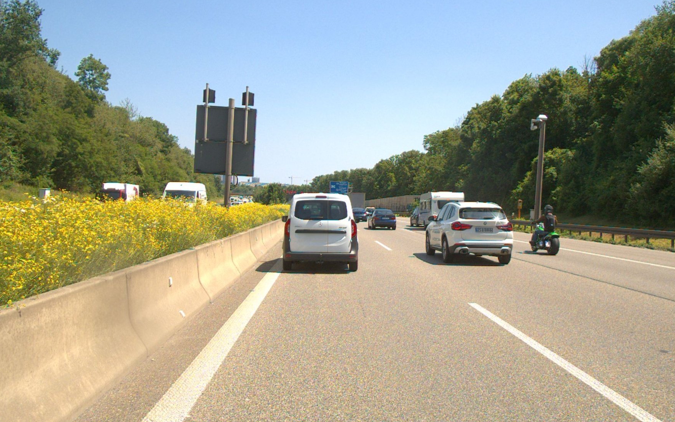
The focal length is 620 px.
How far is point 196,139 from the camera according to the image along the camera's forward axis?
19.0 metres

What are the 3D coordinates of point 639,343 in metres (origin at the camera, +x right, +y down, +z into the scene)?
(3.51, 1.46, 7.16)

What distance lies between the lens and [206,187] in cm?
3898

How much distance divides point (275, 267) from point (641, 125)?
38.0 meters

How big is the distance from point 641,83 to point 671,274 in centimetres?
3545

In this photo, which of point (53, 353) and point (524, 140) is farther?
point (524, 140)

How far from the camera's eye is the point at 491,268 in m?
15.8

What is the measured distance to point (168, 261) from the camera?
25.4 feet

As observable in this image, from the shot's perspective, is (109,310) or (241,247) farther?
(241,247)

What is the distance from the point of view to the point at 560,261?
59.5 ft

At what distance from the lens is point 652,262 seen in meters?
18.2

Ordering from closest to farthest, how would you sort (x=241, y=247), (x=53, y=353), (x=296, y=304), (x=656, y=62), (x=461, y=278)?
(x=53, y=353) → (x=296, y=304) → (x=461, y=278) → (x=241, y=247) → (x=656, y=62)

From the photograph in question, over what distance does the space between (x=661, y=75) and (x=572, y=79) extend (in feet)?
105

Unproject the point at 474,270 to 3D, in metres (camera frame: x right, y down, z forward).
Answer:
(3.37, 1.40, 15.27)

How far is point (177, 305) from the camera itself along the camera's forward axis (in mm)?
7883

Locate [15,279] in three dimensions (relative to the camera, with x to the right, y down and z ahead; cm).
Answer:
(-213, 43, 414)

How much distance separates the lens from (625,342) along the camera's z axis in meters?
7.13

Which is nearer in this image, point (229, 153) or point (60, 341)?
point (60, 341)

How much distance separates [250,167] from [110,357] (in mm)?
14145

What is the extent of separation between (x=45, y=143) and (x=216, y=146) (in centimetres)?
6253

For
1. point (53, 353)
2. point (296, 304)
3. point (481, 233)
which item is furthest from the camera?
point (481, 233)

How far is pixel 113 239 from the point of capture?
20.9 feet

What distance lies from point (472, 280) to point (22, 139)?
70.5 metres
